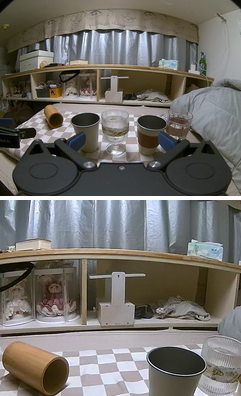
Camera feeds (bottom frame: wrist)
The distance between the lens and the bamboo cup at [36, 368] is 332 mm.
The distance between the lens and the surface at [95, 253] is 789 mm.
The distance between the lens and the surface at [123, 281] is 826 mm.
The distance between the lens and the surface at [178, 235] is 1197 mm.
The distance between the lens and the surface at [201, 319] is 989 mm.
The distance between the lens and the surface at [192, 280] is 1186 mm.
The camera is separated from the surface at [145, 269] by 1098 mm.
The surface at [49, 310] has a depth from the camera of 860 mm.
